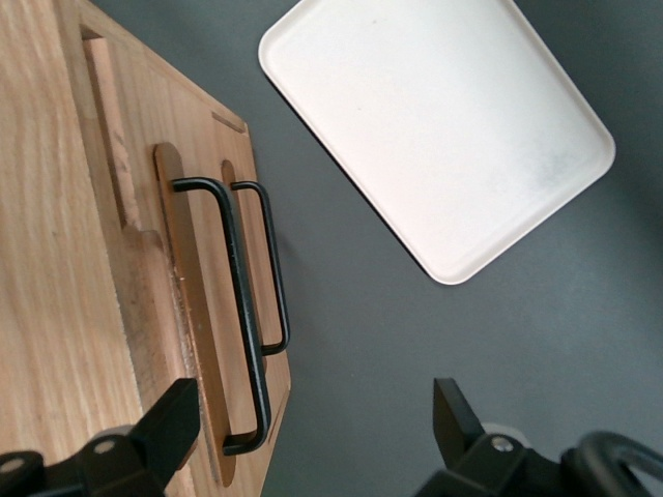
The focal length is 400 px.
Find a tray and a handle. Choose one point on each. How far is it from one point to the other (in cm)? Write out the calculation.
Tray: pixel (438, 100), depth ~ 47.1 cm
Handle: pixel (242, 442), depth ~ 24.0 cm
Offset in the image plane ~ 34.2 cm
Depth offset = 47.1 - 24.0 = 23.1 cm
Distance = sqrt(offset in the image plane**2 + depth offset**2) = sqrt(34.2**2 + 23.1**2) = 41.3 cm
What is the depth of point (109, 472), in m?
0.09
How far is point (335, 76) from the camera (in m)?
0.47
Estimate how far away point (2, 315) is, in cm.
17.3
